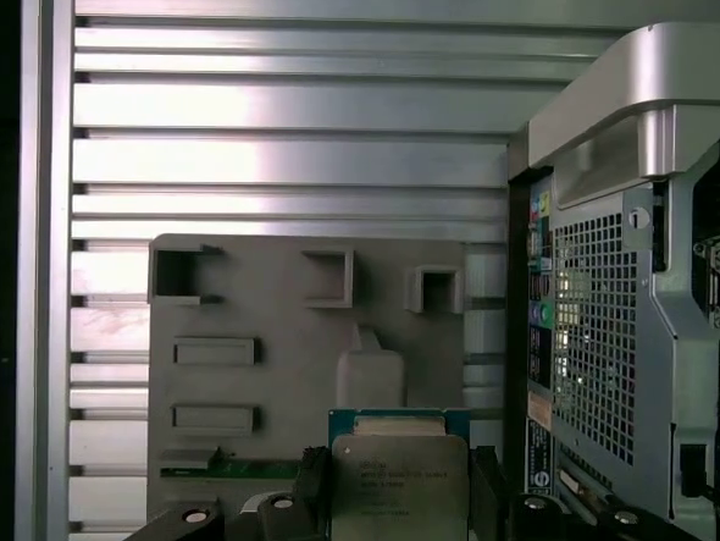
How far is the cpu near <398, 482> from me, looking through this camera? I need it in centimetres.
14.9
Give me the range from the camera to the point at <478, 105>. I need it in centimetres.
34.5
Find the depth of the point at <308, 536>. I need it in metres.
0.095
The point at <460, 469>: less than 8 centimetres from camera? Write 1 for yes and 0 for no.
0
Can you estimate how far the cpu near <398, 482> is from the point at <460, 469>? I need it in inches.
0.8
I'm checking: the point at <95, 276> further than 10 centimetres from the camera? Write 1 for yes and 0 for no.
1
